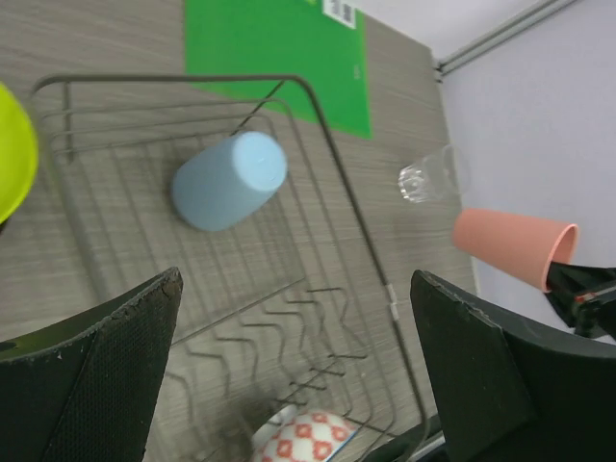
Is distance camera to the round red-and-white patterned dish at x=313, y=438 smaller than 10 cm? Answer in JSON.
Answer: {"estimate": false}
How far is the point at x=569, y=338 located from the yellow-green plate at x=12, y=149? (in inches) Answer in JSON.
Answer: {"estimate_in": 13.6}
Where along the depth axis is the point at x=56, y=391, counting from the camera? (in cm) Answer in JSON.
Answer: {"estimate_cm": 7.2}
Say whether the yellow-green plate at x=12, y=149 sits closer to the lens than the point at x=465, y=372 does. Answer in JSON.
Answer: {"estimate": false}
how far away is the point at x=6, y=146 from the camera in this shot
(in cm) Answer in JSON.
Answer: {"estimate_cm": 27.3}
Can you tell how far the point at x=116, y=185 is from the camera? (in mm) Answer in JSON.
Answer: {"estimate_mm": 357}
